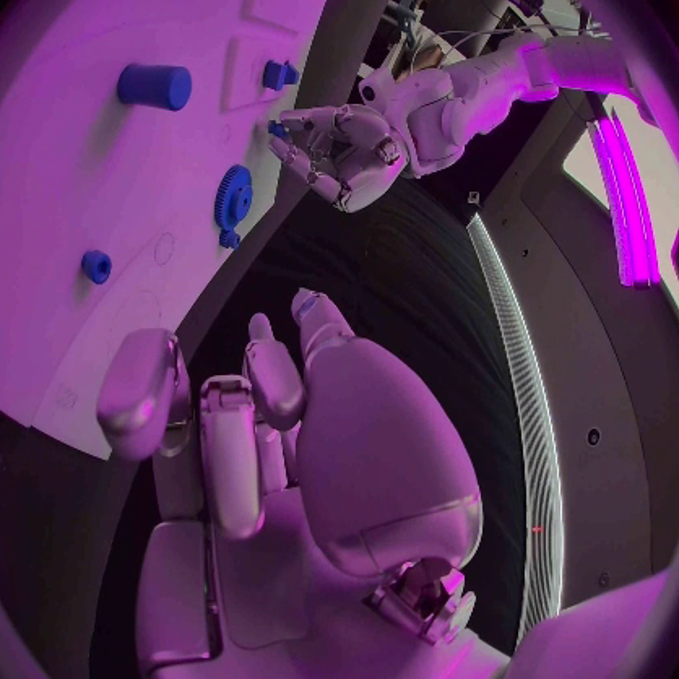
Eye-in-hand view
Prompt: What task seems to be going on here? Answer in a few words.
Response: Handling small parts on a board

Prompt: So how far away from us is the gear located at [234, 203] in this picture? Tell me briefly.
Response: 7.9 inches, roughly.

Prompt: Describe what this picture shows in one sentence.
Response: Under purple-tinted light, a robot hand fills the foreground while another robot arm and hand reach towards a pale surface holding several blue parts, including a toothed gear.

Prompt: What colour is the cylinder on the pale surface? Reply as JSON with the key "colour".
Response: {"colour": "blue"}

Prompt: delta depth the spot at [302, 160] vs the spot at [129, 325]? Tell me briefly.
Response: Around 3.3 inches deeper.

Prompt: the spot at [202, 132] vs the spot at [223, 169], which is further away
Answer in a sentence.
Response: The spot at [223, 169] lies farther out.

